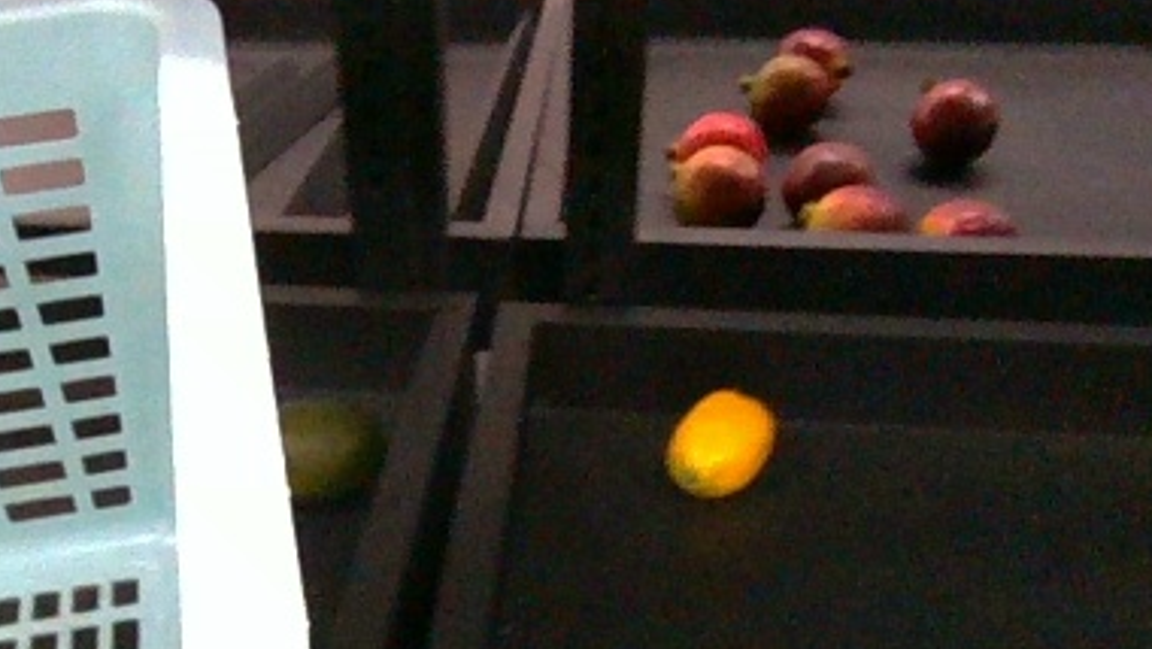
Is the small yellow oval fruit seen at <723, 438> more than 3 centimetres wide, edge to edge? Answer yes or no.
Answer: yes
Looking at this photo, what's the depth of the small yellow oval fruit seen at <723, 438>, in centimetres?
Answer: 72.8 centimetres
